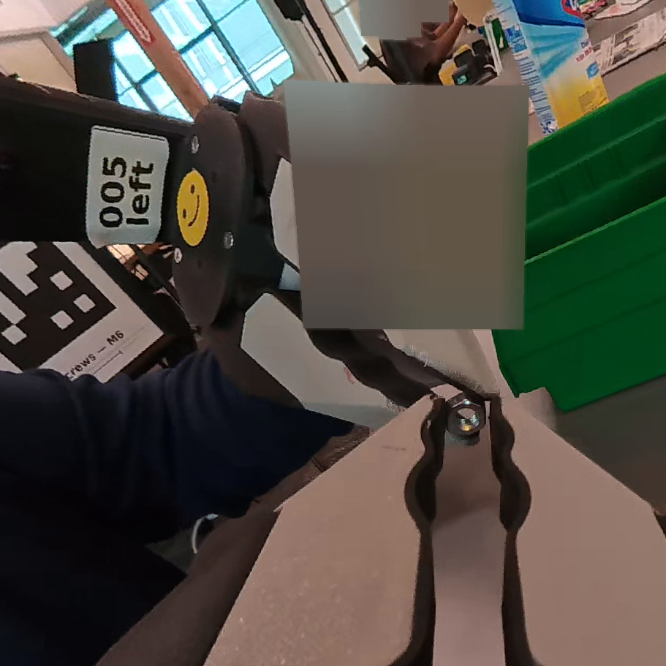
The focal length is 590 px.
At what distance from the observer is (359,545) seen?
0.085m

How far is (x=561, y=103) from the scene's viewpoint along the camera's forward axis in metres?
0.716

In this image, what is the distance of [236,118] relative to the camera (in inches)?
8.66

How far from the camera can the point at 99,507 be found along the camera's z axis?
1.413 feet

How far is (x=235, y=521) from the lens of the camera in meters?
0.096

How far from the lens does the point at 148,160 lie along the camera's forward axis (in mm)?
244

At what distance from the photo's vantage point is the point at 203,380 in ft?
1.415

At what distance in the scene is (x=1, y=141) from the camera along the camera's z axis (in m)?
0.207

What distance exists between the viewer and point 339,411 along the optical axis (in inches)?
7.12

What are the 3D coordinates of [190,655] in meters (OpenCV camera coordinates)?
(-0.017, 0.040, 0.071)
